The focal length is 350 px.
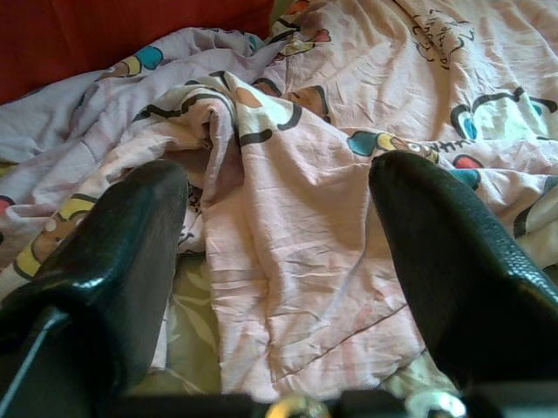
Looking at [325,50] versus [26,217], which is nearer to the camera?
[26,217]

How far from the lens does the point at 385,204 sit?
0.304 feet

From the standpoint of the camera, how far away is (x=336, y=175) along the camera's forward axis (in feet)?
1.073

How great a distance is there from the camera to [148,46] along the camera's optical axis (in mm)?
453

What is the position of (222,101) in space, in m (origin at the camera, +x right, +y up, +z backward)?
(-0.050, 0.099, -0.324)

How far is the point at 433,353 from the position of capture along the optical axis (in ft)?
0.245

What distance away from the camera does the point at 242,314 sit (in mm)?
304

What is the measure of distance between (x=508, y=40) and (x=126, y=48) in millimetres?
569

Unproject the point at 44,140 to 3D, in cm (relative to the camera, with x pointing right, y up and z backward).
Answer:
(-24.2, 7.0, -36.1)

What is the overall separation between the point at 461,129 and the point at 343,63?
19.0 centimetres

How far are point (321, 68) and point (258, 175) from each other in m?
0.245

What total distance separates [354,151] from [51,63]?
0.349 meters

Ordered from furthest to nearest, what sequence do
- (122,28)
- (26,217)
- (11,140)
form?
1. (122,28)
2. (11,140)
3. (26,217)

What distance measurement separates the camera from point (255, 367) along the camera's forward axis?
28.4cm

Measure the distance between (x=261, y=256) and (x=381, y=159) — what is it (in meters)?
0.233

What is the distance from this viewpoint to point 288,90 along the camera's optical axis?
1.541ft

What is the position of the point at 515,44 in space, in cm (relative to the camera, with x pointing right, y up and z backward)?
(37.2, 25.3, -53.1)

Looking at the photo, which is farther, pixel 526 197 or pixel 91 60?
pixel 91 60

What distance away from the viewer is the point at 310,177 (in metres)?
0.329

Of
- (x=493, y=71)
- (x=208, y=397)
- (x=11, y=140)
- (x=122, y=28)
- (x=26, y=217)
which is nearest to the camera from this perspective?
(x=208, y=397)

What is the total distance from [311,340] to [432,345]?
23.6cm

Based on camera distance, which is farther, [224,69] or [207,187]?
[224,69]

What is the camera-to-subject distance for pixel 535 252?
31.2 centimetres
